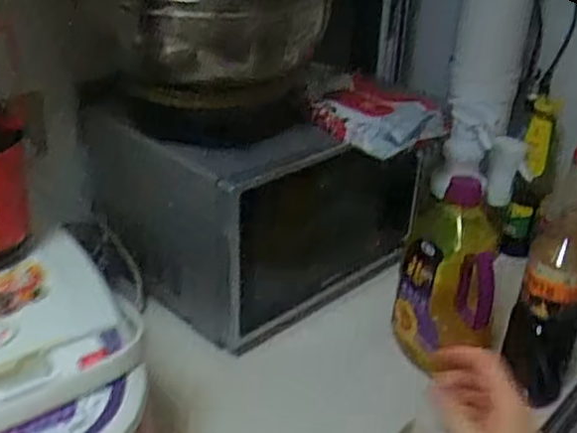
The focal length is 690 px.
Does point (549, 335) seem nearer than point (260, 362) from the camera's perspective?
Yes

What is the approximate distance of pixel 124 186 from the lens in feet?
3.231

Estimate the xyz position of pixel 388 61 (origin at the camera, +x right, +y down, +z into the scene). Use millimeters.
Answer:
(152, -236, 1039)

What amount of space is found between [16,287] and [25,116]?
33.4cm

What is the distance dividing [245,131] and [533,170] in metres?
0.485

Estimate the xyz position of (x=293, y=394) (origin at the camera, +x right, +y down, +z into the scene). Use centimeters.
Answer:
(0.8, 26.6, 102.6)

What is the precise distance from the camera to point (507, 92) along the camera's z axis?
1044mm

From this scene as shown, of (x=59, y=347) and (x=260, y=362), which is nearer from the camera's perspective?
(x=59, y=347)

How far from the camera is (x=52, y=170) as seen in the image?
3.189ft

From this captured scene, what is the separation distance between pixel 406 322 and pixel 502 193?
0.336m

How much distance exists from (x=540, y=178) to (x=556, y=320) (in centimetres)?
36.1

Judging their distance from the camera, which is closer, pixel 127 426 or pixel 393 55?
pixel 127 426

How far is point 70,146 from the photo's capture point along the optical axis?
0.919m

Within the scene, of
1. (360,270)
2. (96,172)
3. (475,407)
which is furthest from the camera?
(360,270)

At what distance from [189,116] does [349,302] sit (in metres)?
0.389

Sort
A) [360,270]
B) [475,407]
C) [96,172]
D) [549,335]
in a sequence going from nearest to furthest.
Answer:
[475,407]
[549,335]
[96,172]
[360,270]

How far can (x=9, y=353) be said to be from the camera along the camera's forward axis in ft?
1.940

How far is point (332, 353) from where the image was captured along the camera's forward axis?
1048 millimetres

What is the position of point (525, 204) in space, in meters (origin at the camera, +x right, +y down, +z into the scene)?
(0.396, -0.021, 1.135)

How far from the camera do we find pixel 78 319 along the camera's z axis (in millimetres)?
634

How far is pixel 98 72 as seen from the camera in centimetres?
75.7

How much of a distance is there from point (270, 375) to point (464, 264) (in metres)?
0.336

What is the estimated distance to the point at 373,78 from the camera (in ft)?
3.437
